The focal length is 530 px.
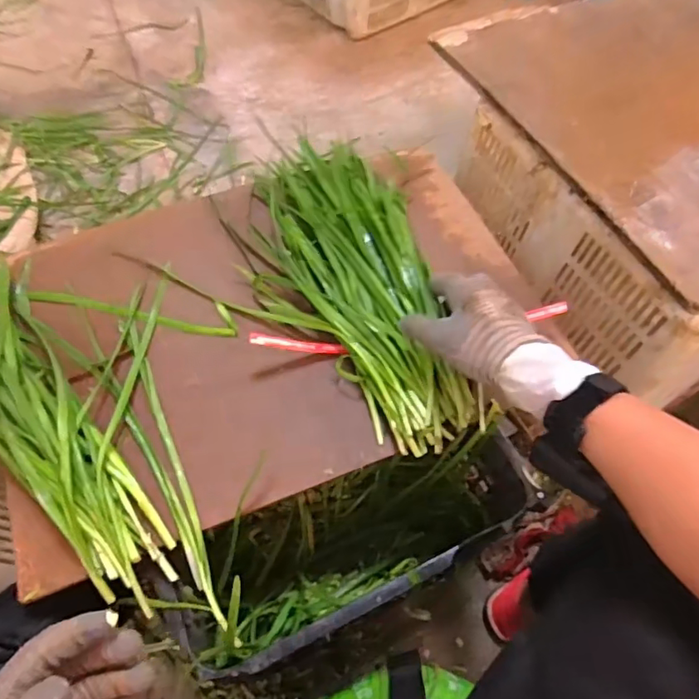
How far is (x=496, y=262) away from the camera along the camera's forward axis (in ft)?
2.008

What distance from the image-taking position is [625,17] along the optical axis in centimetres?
69.0

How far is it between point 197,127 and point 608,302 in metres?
0.940

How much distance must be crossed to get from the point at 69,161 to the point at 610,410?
1.113 metres

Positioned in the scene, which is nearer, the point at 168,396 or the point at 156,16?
the point at 168,396

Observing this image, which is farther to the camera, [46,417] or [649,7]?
[649,7]

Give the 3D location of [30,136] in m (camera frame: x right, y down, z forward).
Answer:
(-0.638, -0.424, 1.103)

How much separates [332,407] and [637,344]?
0.337m

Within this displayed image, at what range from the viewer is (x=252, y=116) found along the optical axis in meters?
1.154

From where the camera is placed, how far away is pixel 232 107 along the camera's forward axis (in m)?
1.184

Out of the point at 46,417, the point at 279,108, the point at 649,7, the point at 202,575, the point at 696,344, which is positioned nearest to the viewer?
the point at 202,575

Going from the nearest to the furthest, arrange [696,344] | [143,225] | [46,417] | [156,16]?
[46,417] < [696,344] < [143,225] < [156,16]

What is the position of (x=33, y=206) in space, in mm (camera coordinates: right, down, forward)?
(-554, -250, 963)

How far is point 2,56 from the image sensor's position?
123.6 centimetres

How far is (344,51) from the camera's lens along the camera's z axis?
131.1cm

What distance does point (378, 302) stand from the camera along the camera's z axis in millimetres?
529

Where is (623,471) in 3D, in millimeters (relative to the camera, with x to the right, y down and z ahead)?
(182, 81, 344)

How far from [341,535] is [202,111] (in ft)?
3.236

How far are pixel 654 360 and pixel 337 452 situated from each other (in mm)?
349

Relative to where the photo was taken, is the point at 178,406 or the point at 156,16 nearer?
the point at 178,406

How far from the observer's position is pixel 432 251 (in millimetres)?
619

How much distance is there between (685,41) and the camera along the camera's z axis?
676 millimetres

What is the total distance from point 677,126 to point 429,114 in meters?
0.700
